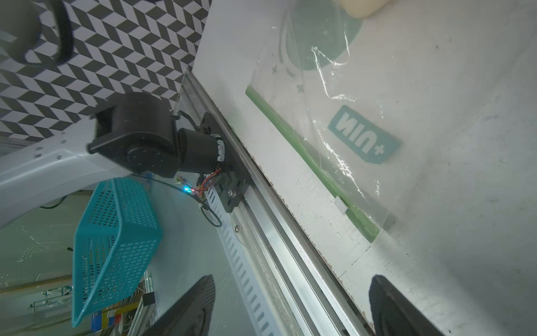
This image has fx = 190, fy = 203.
Which is safer from a crop that removes the bottom part of the photo, the teal tag at (366, 139) or the green zip strip?
(a) the teal tag
(b) the green zip strip
Answer:
a
With y pointing up, when moving the mouse from the green zip strip to the teal tag at (366, 139), is the vertical offset positive or negative?
(a) negative
(b) positive
Answer:
b
Which side should I shove the green zip strip from, right or left, so it slides out of the frame across the closer side edge?
(a) right
(b) left
Answer:
b
